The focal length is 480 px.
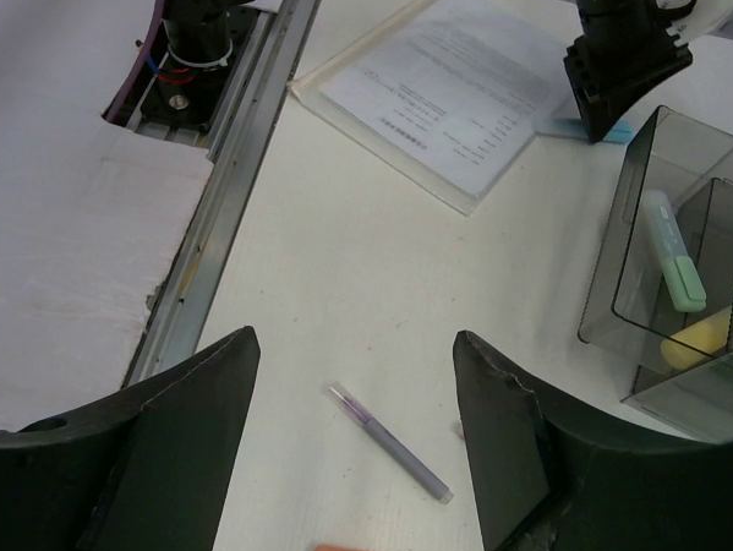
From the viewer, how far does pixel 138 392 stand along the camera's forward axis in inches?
3.70

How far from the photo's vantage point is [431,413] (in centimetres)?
37.3

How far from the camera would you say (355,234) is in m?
0.447

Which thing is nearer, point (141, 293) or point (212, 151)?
point (141, 293)

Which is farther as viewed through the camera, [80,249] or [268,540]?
[80,249]

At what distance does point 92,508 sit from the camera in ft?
0.206

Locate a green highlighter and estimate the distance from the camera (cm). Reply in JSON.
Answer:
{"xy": [674, 251], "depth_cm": 38.8}

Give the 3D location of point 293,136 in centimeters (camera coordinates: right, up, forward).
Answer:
(-7.5, 14.2, 49.7)

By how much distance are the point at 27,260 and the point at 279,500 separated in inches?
11.08

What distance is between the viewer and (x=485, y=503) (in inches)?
4.44

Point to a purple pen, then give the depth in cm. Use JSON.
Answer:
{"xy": [389, 443], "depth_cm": 35.2}

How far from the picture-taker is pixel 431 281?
43.3cm

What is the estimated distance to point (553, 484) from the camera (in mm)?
73

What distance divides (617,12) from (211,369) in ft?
1.526

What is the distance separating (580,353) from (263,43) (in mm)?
488

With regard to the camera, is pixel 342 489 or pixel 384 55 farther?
pixel 384 55

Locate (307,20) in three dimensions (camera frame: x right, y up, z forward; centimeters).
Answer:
(-7.3, 31.9, 60.6)

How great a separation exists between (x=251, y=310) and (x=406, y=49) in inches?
15.17

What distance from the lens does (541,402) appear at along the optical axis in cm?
9.0
